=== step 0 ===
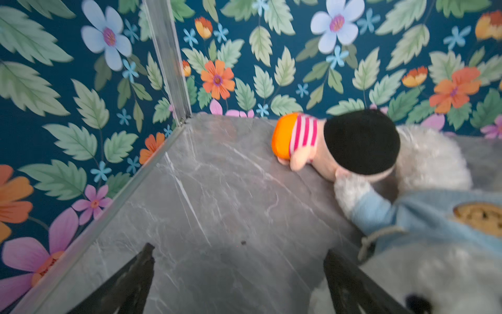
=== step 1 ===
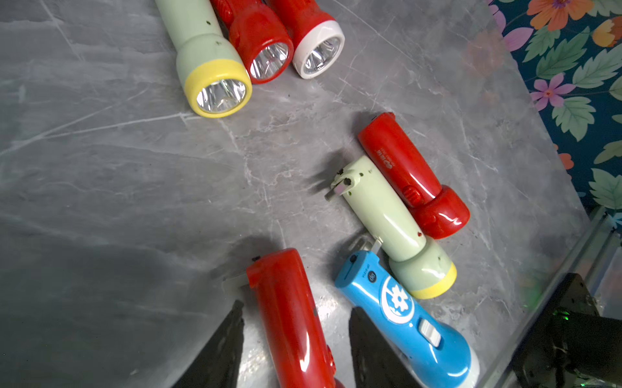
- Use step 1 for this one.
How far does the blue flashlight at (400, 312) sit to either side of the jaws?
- 7.5 centimeters right
